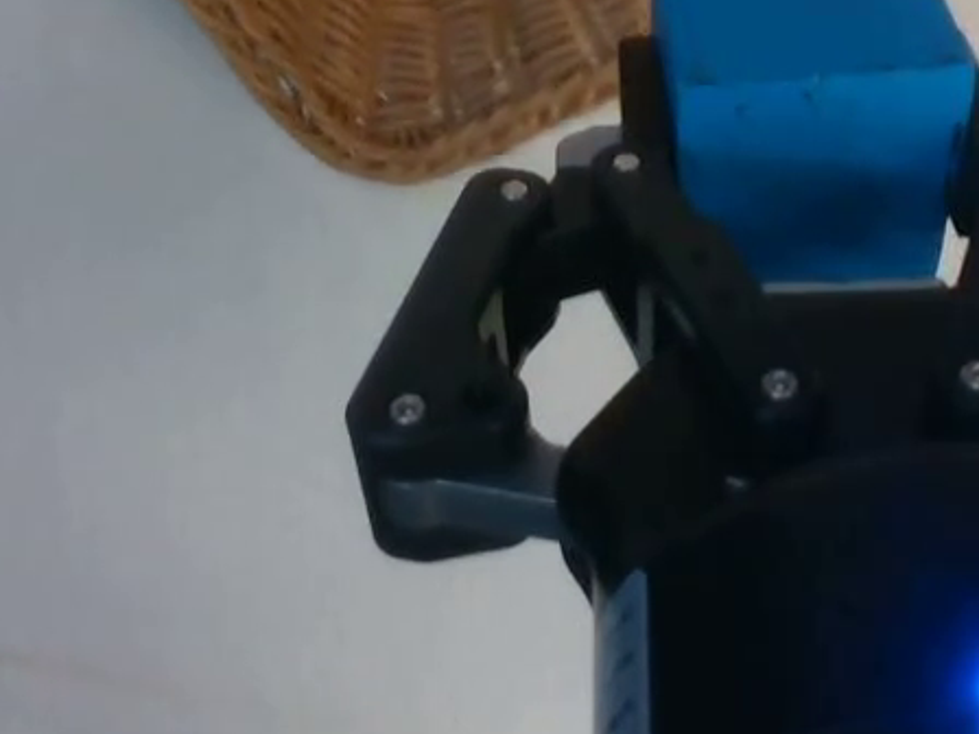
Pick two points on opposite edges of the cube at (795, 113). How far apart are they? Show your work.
Actual size ≈ 4.3 cm
Endpoints: (674, 123), (973, 99)
Size in pixels = √((973 - 674)² + (123 - 99)²) = 300 px
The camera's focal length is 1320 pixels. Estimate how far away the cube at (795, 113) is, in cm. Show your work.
Depth = focal length × actual size / size in pixels = 1320 × 4.3 / 300 = 18.9 cm
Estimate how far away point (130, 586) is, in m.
0.60
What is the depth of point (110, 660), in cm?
63.6
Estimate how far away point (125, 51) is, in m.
0.43
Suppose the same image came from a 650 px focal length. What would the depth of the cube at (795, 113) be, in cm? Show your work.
Depth = focal length × actual size / size in pixels = 650 × 4.3 / 300 = 9.3 cm
